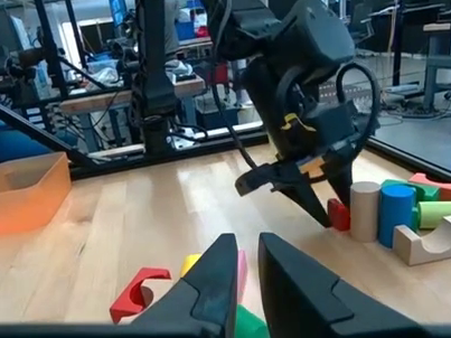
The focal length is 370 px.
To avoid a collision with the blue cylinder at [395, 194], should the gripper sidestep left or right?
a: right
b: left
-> b
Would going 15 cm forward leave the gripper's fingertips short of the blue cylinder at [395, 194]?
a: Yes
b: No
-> a
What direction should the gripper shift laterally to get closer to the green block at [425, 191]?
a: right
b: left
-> a
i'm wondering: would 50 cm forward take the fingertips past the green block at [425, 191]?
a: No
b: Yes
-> b
